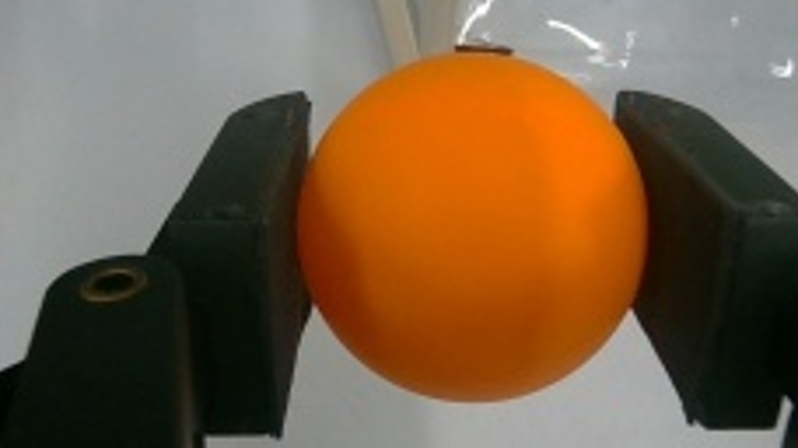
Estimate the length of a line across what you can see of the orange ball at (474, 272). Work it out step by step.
True span: about 4.4 cm
Edges: (474, 54), (474, 400)
Span in pixels = 400 - 54 = 346 px
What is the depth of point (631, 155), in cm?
9.6
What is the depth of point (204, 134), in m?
0.285
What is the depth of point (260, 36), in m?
0.292
